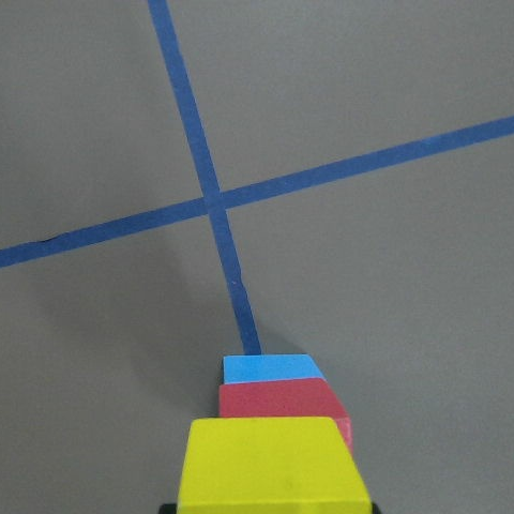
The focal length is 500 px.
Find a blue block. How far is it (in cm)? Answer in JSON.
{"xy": [241, 368], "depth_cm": 26.2}
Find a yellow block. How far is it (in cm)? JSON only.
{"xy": [246, 465], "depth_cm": 14.8}
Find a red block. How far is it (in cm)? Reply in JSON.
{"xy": [301, 396], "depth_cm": 21.7}
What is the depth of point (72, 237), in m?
0.28
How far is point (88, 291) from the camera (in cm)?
28.4
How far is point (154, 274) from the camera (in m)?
0.28
